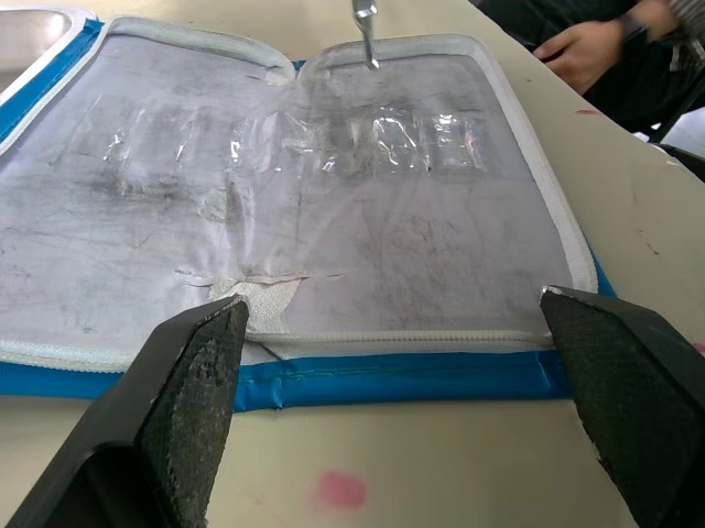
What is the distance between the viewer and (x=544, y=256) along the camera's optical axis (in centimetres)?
10.7

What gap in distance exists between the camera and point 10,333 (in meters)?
0.089

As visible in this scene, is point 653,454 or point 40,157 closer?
point 653,454

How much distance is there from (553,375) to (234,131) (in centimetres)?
11.9

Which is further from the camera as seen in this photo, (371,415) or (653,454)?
(371,415)

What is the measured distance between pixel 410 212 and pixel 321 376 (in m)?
0.051

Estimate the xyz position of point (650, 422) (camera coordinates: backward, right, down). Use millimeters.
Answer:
(-63, 44, 24)

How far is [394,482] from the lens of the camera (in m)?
0.080

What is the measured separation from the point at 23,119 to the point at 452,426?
0.162 meters

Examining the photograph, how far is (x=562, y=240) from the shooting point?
0.358 feet

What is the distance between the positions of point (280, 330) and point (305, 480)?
3.2 cm

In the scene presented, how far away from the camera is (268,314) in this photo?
101mm

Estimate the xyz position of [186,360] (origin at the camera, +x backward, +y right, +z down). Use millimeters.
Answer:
(-66, -26, 15)

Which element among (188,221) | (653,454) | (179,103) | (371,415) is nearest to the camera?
(653,454)

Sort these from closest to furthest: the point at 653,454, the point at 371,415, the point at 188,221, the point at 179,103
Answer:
the point at 653,454 → the point at 371,415 → the point at 188,221 → the point at 179,103

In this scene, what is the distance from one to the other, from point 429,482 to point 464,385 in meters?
0.021

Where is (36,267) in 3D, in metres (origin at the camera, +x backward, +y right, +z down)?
(-0.102, -0.076, 0.001)

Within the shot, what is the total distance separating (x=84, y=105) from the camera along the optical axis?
154mm

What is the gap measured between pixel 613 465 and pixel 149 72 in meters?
0.196

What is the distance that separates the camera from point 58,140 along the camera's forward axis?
13.9 centimetres

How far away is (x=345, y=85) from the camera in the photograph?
0.167 metres

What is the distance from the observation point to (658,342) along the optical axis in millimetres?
67

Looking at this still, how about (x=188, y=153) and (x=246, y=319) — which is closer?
(x=246, y=319)
